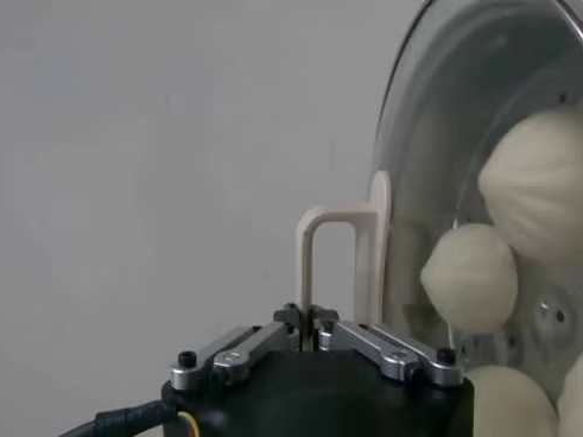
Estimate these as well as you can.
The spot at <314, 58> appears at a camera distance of 49 centimeters.
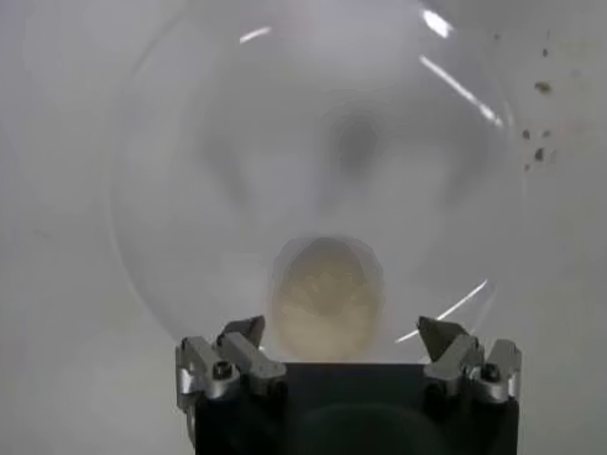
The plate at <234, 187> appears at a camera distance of 32 centimeters.
